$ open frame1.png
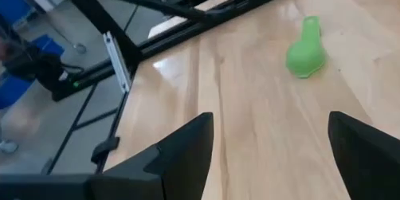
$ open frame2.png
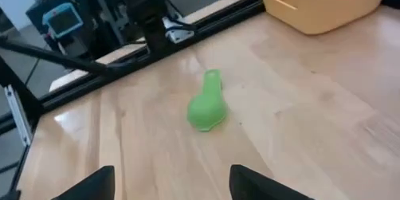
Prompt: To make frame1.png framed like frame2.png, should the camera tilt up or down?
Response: Up

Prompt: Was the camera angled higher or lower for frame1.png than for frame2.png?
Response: Lower

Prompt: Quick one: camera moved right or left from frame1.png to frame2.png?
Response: Right

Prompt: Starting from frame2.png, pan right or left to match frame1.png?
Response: Left

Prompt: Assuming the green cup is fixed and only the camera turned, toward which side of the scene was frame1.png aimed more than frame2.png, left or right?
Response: Left

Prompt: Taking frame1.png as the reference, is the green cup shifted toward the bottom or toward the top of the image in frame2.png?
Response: Toward the bottom

